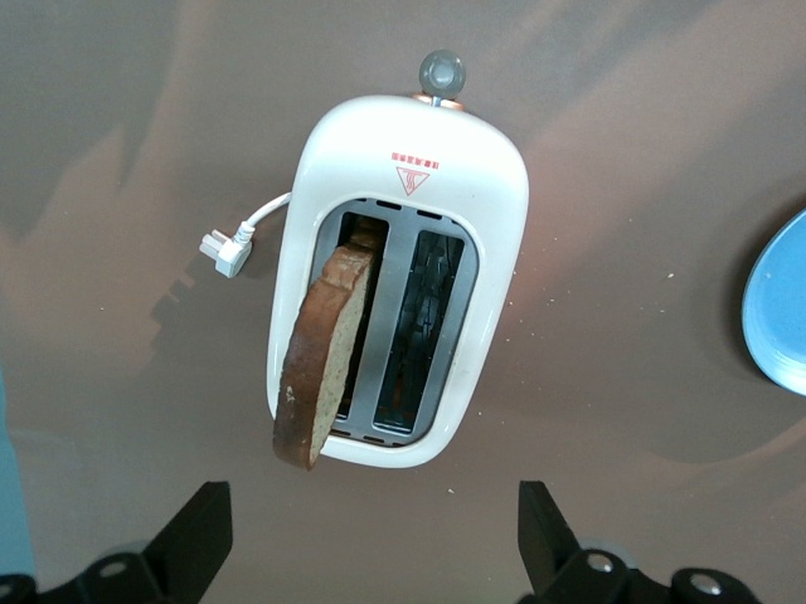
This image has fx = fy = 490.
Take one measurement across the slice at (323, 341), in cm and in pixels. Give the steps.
Actual size ≈ 13.4 cm
Edge pixels: (290, 463), (354, 229)
Size in the image = √((354 − 290)² + (463 − 229)²) = 243 px
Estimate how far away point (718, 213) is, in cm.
40.2
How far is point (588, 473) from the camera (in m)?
0.503
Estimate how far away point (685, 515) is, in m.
0.517
